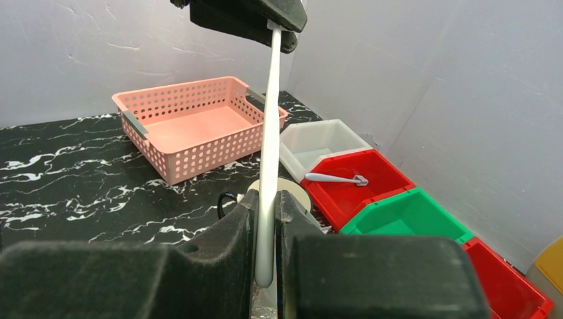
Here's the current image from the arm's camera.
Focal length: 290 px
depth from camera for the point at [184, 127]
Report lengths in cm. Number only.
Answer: 64.5
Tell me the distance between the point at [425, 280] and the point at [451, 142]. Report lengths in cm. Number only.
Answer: 66.6
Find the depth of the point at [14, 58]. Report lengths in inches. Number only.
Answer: 19.3
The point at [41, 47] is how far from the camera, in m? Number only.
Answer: 0.501
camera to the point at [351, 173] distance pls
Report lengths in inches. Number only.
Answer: 23.7
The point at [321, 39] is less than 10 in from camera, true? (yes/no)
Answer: no
